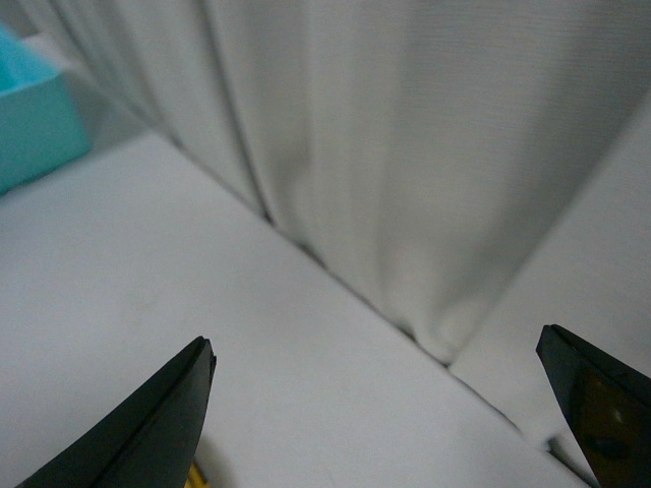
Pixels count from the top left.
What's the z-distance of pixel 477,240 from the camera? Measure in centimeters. The camera is 19.1 centimeters from pixel 477,240.
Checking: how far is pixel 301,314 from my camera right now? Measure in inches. It's roughly 14.6 inches from the lens.
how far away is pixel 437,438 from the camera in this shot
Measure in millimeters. I'd estimate 301 millimeters.
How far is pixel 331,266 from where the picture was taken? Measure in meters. About 0.359 meters.
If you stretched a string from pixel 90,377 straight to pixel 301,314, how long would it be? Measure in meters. It's about 0.185 meters.
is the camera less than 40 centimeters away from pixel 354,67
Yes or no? yes
